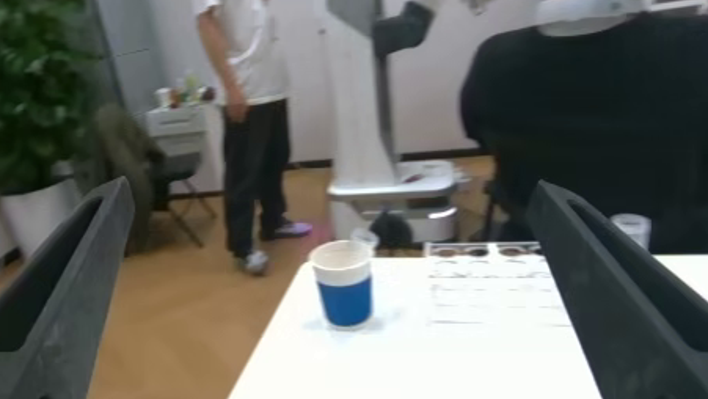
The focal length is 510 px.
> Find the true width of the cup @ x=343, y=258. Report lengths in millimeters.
61
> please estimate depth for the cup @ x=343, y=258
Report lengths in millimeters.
631
